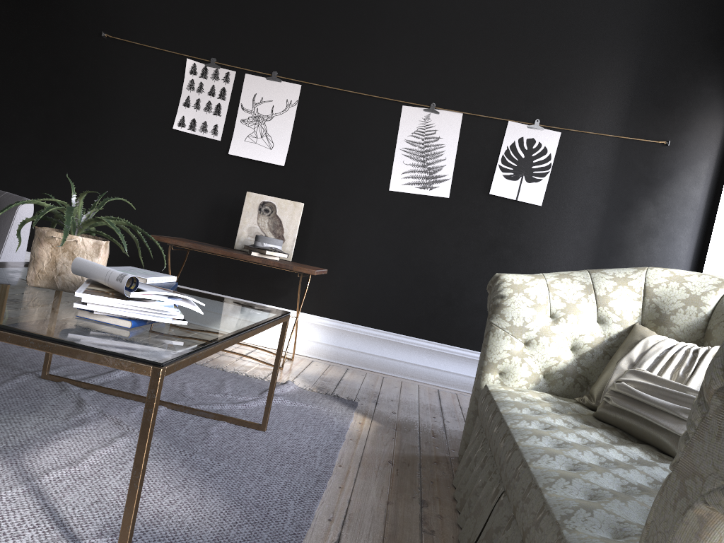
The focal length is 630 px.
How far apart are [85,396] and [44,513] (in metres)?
1.13

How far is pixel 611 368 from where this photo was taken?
2671 millimetres

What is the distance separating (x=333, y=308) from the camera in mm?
4929

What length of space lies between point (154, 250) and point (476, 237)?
2556mm

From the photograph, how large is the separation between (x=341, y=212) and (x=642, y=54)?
2.54m

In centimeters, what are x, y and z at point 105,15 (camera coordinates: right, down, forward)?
(-204, -214, 500)

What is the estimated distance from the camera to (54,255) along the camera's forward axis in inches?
80.1

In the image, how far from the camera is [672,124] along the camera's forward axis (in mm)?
4665

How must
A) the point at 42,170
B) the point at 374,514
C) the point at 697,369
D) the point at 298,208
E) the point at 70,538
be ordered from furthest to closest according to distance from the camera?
the point at 42,170, the point at 298,208, the point at 697,369, the point at 374,514, the point at 70,538

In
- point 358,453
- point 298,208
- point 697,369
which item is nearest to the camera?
point 697,369

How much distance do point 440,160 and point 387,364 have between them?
5.34 feet

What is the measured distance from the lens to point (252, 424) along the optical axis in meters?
2.86

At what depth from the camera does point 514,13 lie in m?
4.73

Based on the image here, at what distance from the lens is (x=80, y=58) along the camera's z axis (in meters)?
5.03

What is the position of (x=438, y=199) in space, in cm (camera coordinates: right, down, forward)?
(59, -65, 483)

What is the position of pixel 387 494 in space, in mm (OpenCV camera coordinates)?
(100, 818, 2434)

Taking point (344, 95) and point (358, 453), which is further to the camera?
point (344, 95)

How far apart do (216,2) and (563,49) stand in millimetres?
2705

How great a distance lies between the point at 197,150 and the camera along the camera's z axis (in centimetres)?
498

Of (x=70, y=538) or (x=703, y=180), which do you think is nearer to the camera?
(x=70, y=538)

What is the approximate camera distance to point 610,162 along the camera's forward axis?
4.71m

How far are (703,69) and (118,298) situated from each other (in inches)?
182

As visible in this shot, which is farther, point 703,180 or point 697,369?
point 703,180
